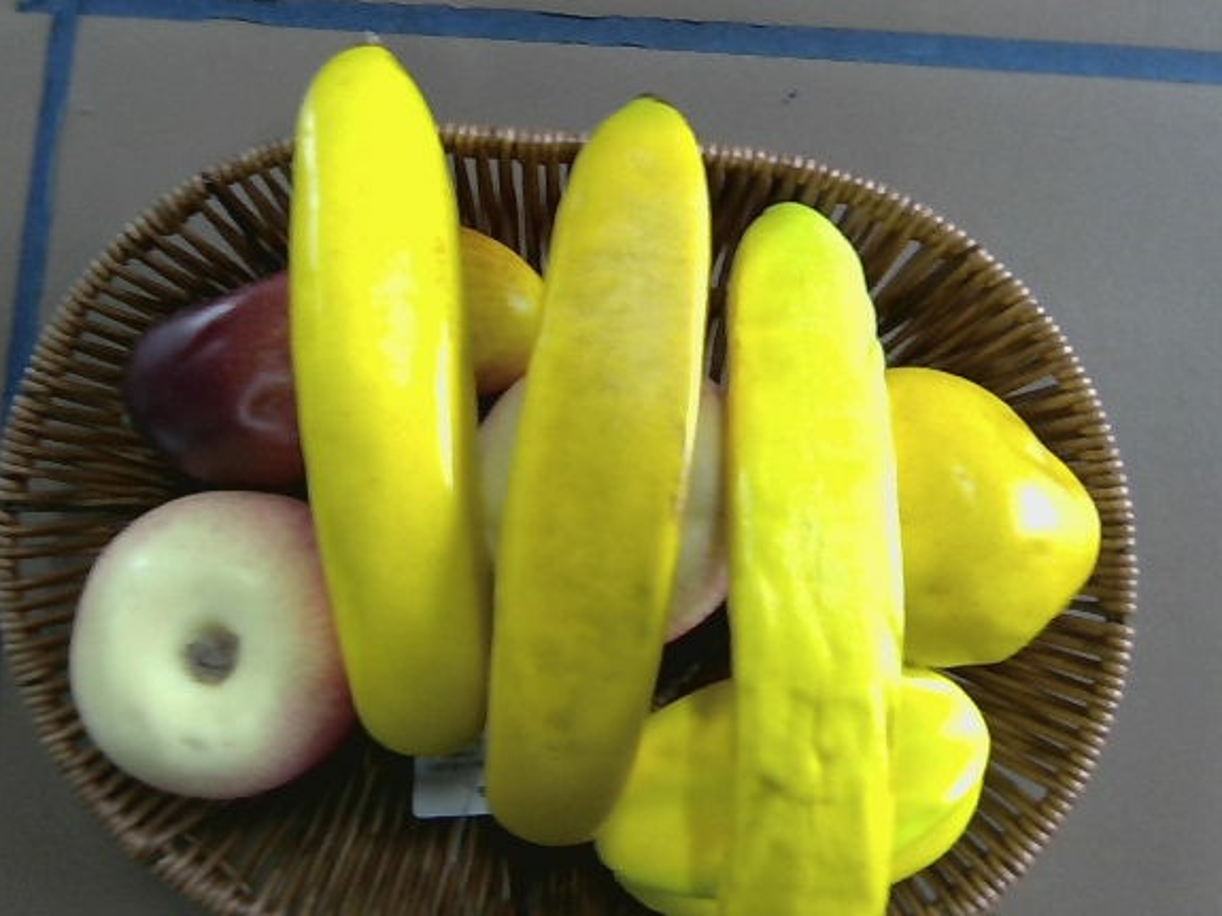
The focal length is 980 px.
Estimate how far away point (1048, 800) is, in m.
0.257
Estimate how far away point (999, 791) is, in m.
0.265
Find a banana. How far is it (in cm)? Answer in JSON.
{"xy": [379, 315], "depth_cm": 21.8}
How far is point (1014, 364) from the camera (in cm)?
26.7
